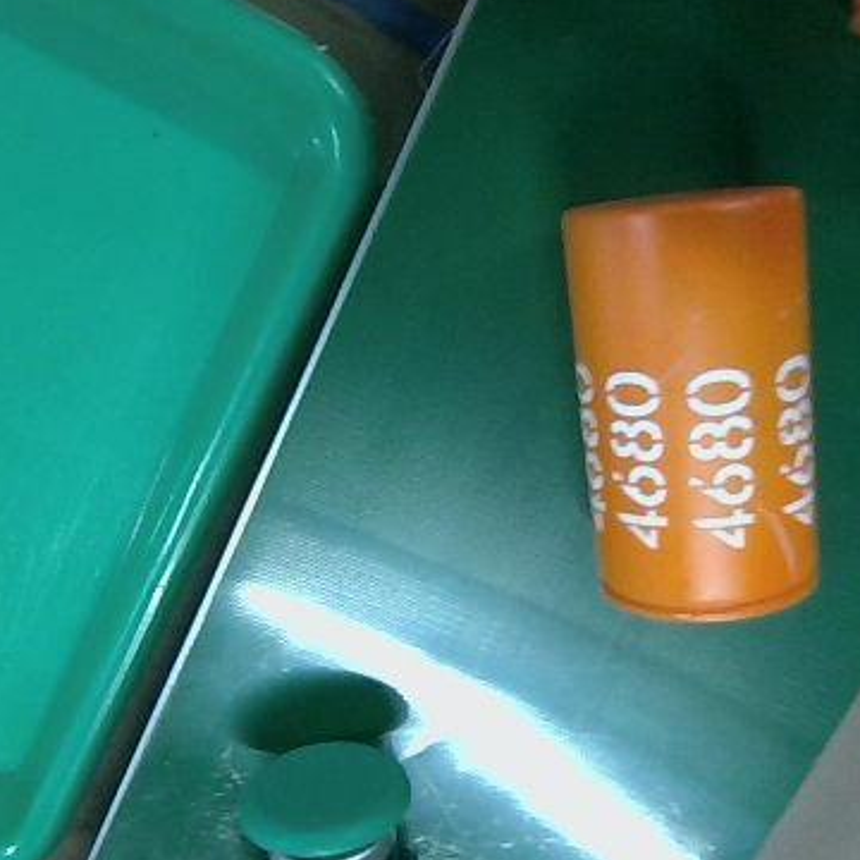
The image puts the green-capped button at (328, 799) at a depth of ten inches.
